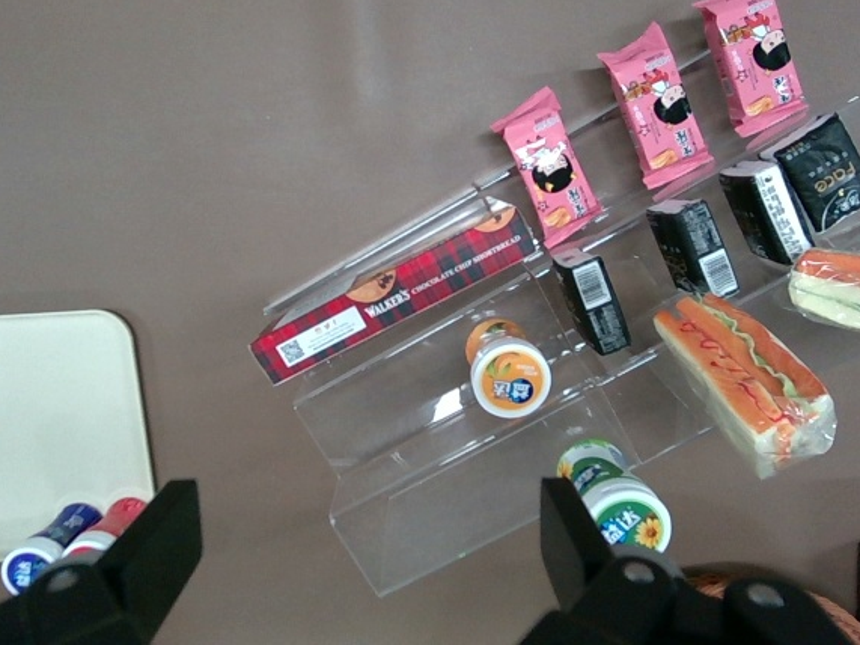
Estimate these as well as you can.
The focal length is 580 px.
Moving straight along its axis, the tool tip reaches the level of the sandwich at x=768, y=403 after 17.3 centimeters.
Relative to the gripper, the sandwich at x=768, y=403 is on the right.
